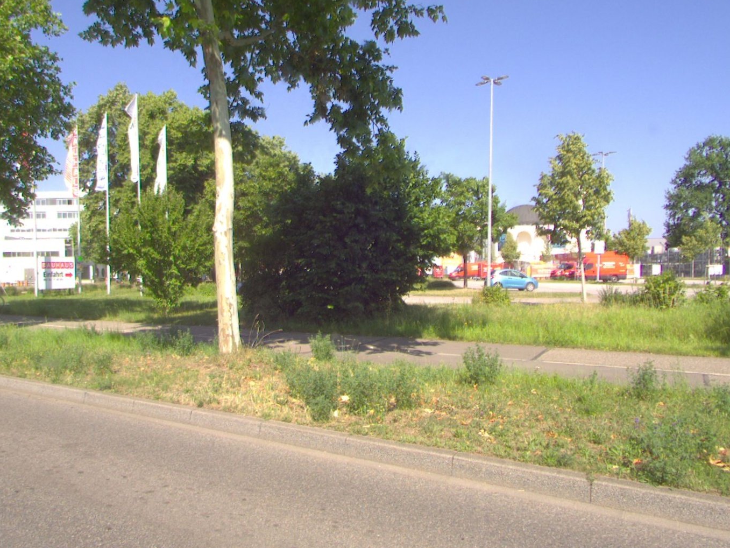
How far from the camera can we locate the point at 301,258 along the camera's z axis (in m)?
15.3

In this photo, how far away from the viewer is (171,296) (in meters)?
20.3

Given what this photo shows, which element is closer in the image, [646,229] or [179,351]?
[179,351]

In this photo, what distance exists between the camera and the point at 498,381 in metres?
7.55

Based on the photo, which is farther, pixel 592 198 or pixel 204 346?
pixel 592 198

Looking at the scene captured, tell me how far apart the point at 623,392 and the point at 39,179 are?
16.0 metres

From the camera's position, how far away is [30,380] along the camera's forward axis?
7.37 metres

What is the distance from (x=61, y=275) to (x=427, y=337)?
28.9 m

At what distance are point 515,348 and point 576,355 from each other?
1.36m

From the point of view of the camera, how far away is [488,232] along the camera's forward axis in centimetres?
3315

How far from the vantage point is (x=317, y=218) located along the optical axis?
14.9m

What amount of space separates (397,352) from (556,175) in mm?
12632

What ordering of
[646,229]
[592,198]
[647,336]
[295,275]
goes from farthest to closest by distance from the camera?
[646,229]
[592,198]
[295,275]
[647,336]

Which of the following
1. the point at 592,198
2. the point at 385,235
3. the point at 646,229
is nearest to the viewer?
the point at 385,235

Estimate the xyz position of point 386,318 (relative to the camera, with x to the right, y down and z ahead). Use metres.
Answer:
(0.59, 1.25, 15.26)

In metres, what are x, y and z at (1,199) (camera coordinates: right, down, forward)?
(-11.18, -2.20, 15.38)

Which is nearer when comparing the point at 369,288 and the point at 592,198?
the point at 369,288

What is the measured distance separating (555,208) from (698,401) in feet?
45.8

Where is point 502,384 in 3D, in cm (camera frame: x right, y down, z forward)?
(188, 146, 744)

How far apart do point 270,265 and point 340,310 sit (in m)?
2.90

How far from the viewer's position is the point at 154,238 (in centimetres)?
1890

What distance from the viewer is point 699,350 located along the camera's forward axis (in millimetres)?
10598

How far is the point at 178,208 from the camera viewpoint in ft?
66.3
